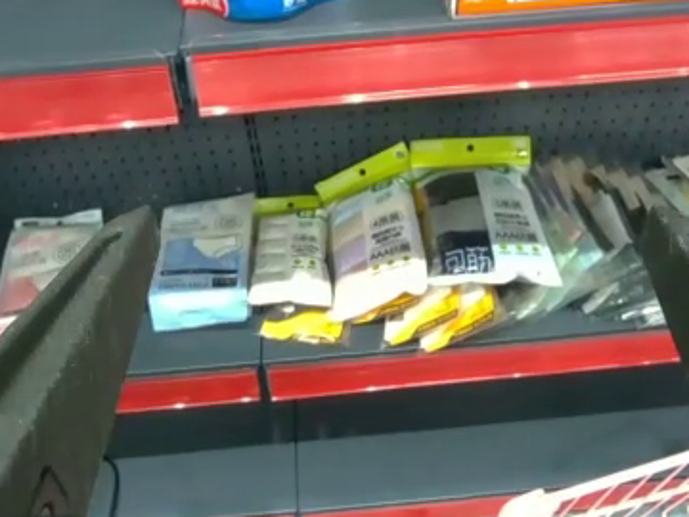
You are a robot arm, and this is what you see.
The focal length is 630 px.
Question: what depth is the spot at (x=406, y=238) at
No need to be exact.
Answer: 0.73 m

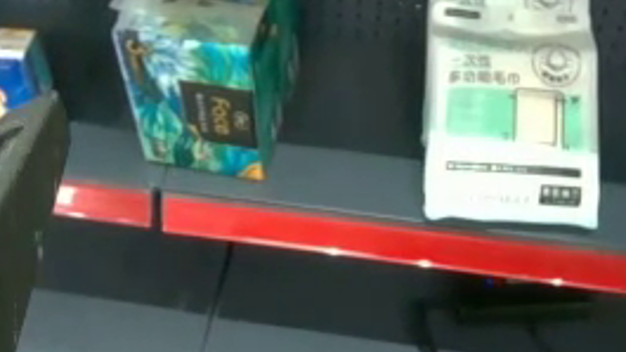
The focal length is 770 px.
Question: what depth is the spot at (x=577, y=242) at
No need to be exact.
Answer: 0.76 m

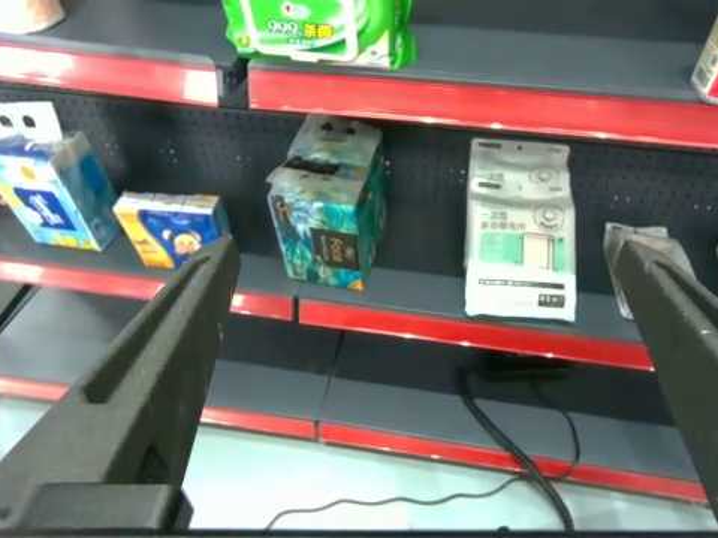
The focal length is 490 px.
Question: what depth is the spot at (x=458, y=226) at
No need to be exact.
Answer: 0.92 m

